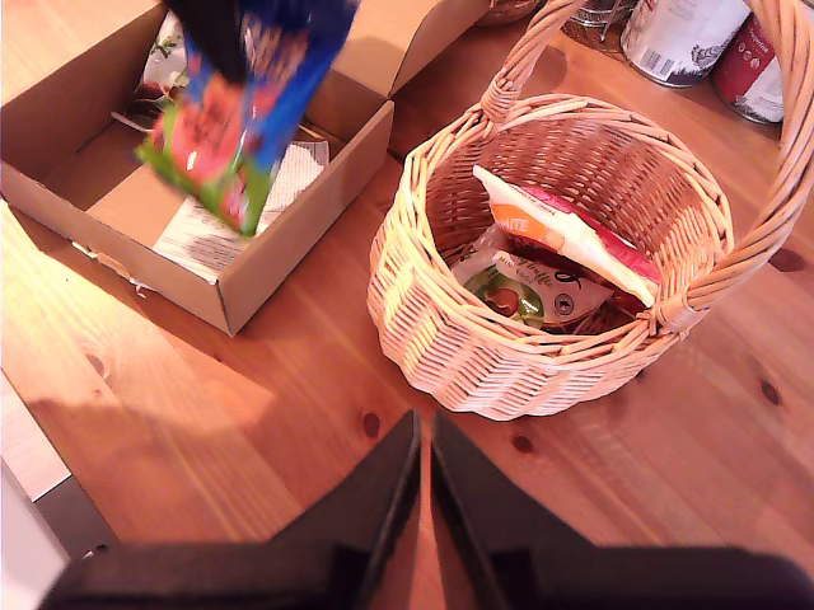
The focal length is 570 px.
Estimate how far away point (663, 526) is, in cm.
37.6
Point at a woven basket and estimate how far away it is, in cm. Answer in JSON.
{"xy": [586, 149], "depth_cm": 40.3}
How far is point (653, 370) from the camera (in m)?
0.431
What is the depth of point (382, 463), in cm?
10.3
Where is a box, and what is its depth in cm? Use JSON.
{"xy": [111, 189], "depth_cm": 43.7}
